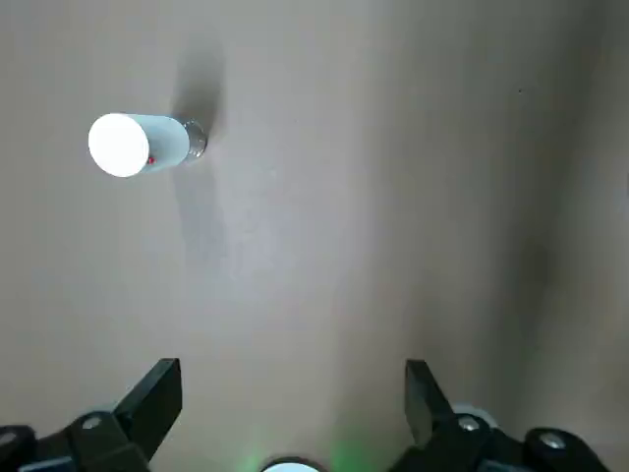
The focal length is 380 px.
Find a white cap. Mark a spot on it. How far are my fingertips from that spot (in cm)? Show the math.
Where the fingertips would meet: at (296, 365), depth ≈ 15.6 cm
White cap: at (116, 140), depth ≈ 36.3 cm
Forward = object depth − fingertip depth = 36.3 − 15.6 = 20.7 cm
Right of the fingertips ≈ -18.3 cm
Down from the fingertips ≈ -14.8 cm
Distance = √(forward² + right² + down²) = √(20.7² + (-18.3)² + (-14.8)²) = 31.3 cm
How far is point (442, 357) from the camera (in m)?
0.620
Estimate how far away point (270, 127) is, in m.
0.525
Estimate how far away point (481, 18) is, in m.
0.479
